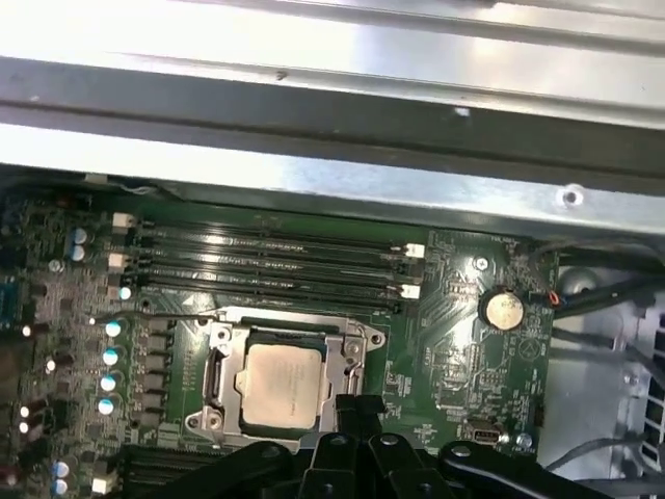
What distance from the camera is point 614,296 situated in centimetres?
23.4

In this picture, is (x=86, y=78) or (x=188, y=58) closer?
(x=86, y=78)

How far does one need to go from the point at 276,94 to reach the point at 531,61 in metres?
0.216

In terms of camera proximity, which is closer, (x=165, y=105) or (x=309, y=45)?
(x=165, y=105)

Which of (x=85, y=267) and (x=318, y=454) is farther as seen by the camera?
(x=85, y=267)

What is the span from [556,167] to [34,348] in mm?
261

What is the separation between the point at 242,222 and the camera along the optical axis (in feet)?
0.733

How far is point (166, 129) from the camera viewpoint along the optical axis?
0.073 meters

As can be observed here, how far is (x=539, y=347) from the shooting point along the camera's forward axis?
0.228 m

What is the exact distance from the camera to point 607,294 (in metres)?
0.235

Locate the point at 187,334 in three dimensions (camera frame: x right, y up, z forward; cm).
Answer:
(-7.8, -4.3, 22.5)

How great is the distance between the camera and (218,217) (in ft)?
0.733

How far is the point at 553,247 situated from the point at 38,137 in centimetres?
23.2

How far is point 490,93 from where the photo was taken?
232 millimetres

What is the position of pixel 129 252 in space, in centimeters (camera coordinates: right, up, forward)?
(-10.3, 0.2, 21.0)

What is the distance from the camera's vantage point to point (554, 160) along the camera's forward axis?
2.91 inches

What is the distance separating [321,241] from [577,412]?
183 millimetres

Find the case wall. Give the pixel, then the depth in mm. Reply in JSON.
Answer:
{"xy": [334, 62], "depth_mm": 233}
